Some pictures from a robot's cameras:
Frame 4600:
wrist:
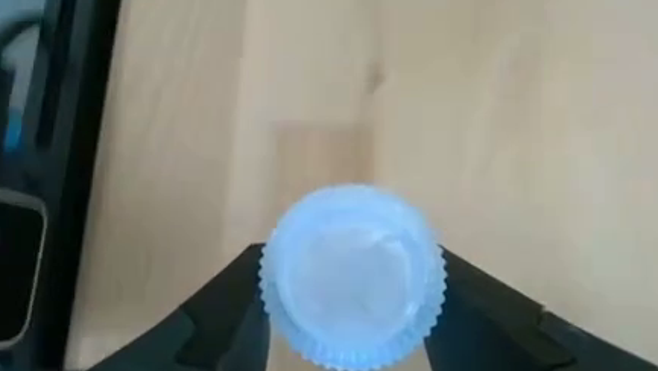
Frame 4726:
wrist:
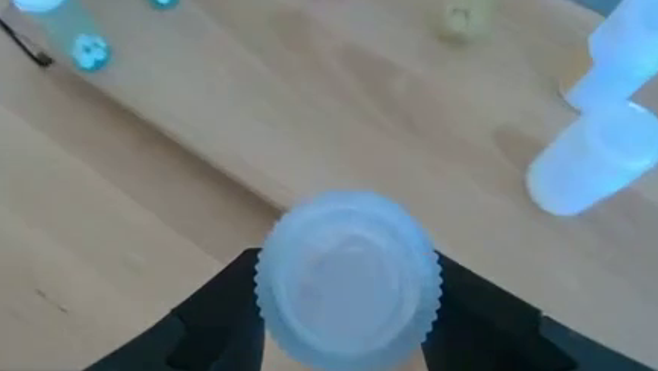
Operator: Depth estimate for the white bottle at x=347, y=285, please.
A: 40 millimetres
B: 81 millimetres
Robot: B: 81 millimetres
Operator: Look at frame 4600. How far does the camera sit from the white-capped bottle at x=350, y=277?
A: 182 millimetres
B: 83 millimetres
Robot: B: 83 millimetres
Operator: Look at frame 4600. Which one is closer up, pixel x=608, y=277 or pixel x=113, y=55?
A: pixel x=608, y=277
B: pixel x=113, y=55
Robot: A: pixel x=608, y=277
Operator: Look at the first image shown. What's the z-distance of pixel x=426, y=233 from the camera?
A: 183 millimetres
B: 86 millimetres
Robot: B: 86 millimetres
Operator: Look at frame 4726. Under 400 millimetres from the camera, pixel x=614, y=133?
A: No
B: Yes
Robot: B: Yes
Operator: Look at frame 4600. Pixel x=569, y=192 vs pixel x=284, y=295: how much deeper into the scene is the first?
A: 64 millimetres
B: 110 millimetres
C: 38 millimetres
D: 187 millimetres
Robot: A: 64 millimetres
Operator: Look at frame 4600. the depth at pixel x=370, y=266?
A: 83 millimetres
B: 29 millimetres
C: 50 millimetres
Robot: A: 83 millimetres
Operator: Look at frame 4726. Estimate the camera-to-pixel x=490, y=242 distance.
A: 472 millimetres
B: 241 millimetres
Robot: B: 241 millimetres
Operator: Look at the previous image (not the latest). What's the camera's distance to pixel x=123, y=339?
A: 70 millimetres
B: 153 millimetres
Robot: B: 153 millimetres
